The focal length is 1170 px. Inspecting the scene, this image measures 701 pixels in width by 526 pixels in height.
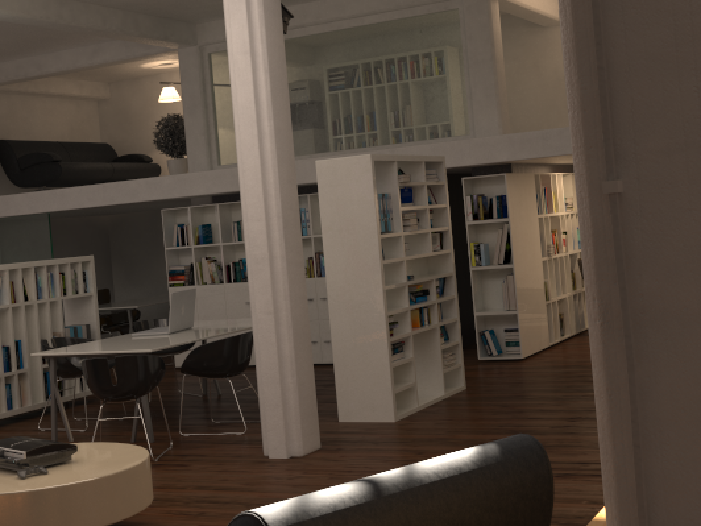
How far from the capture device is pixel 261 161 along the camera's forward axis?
10336 mm

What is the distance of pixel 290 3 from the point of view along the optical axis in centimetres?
1707

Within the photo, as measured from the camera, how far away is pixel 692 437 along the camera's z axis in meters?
2.65

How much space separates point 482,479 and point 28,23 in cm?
1215

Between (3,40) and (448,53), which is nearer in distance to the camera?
(448,53)

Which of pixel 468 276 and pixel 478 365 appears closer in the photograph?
pixel 478 365

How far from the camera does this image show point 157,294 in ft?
77.1

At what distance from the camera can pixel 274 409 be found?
411 inches

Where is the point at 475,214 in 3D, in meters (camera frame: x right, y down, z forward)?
(1.67, -0.66, 15.80)

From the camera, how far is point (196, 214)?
17.9 m

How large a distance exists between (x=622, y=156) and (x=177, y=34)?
51.1 ft

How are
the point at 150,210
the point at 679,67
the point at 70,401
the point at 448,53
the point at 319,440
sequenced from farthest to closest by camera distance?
the point at 150,210
the point at 448,53
the point at 70,401
the point at 319,440
the point at 679,67

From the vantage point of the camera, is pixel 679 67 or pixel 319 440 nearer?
pixel 679 67

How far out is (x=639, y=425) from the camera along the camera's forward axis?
8.77 ft

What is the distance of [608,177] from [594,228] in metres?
0.13

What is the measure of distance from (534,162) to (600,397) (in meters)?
13.8

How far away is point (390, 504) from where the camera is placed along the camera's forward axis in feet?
13.4

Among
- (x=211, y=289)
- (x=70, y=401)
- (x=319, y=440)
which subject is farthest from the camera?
(x=211, y=289)

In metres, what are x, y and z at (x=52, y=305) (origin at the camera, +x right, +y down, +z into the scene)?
(-3.79, 0.54, 14.70)

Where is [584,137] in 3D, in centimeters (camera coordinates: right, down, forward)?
(54, -29, 271)

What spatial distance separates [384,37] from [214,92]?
3.00 meters

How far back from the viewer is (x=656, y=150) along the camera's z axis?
8.65ft

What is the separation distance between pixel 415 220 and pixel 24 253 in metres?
8.99
